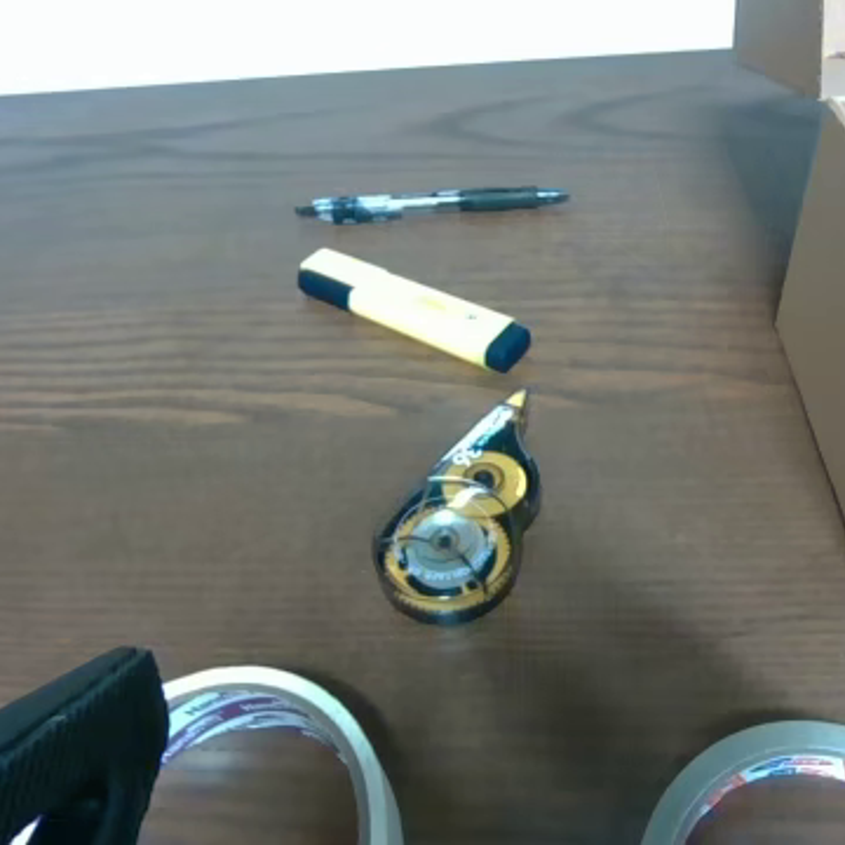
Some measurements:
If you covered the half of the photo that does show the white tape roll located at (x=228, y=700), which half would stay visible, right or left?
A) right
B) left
A
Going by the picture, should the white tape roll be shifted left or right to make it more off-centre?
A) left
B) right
A
